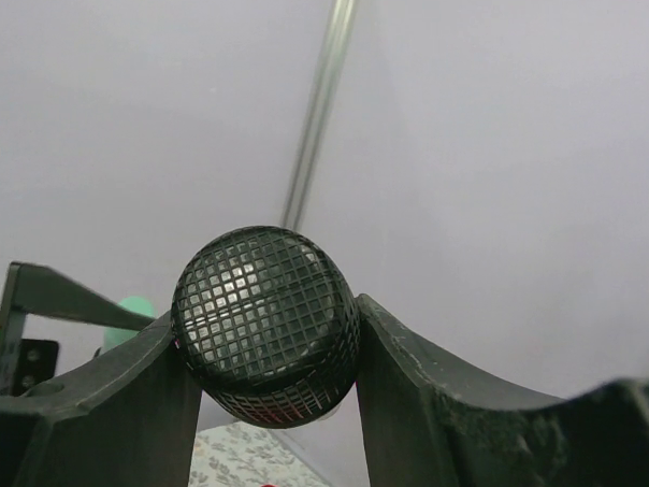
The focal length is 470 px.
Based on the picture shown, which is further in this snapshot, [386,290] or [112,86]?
[386,290]

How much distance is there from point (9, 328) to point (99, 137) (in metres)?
0.461

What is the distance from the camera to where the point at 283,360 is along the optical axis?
0.332 feet

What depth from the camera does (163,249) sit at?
2.337 ft

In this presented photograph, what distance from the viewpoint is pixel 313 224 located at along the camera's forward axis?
858mm

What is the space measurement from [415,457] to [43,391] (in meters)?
0.061

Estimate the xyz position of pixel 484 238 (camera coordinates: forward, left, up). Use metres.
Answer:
(0.652, -0.214, 0.007)

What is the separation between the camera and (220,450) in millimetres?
773

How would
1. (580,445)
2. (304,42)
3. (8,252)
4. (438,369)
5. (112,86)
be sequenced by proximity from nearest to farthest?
(580,445) < (438,369) < (8,252) < (112,86) < (304,42)

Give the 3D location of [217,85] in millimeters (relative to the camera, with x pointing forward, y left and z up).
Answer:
(702, 165, 243)

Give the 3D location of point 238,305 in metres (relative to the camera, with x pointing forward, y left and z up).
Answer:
(0.107, 0.020, -0.015)

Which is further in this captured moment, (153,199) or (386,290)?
(386,290)

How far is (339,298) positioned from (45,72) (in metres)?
0.585

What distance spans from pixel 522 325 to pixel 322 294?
571 mm

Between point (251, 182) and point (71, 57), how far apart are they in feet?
1.108

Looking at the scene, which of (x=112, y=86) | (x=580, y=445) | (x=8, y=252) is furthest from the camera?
(x=112, y=86)

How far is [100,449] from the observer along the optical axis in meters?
0.058

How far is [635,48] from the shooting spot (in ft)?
1.829

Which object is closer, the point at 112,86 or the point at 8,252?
the point at 8,252

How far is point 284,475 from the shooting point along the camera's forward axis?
76.0 centimetres

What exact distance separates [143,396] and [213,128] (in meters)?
0.688

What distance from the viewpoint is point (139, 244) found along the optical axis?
0.680m

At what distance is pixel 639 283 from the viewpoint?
1.765 ft
